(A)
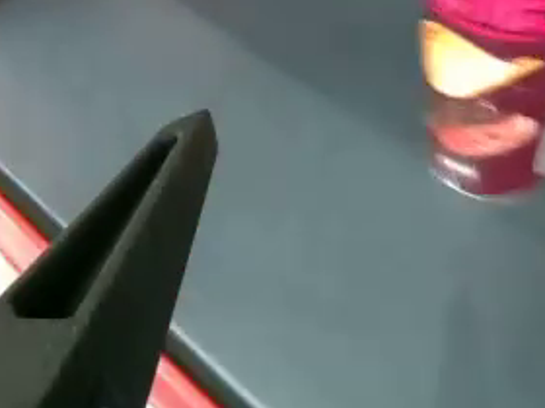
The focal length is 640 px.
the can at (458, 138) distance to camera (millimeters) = 261
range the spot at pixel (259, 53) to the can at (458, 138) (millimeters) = 153
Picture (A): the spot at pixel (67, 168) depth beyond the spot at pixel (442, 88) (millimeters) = 105
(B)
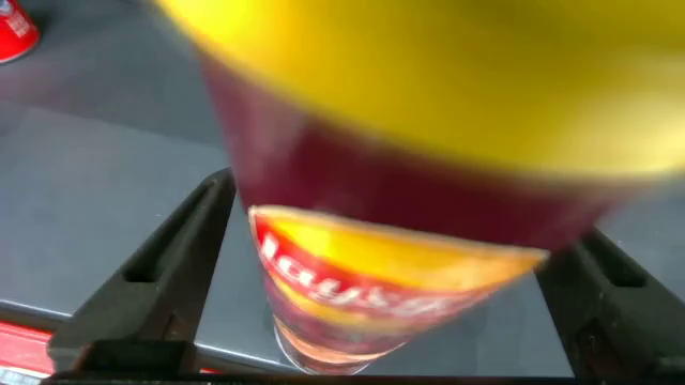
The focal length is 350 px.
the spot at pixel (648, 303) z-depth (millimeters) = 73
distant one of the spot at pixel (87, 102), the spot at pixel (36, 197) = spot at pixel (87, 102)
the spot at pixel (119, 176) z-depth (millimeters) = 245
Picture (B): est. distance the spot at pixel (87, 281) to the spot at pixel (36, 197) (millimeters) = 77
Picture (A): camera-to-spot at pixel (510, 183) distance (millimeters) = 279
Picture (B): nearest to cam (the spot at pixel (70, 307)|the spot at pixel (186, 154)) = spot at pixel (70, 307)
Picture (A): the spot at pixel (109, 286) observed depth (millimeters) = 89
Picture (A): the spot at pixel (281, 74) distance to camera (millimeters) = 361
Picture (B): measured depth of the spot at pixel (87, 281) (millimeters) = 202
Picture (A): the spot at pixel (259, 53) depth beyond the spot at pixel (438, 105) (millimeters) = 115
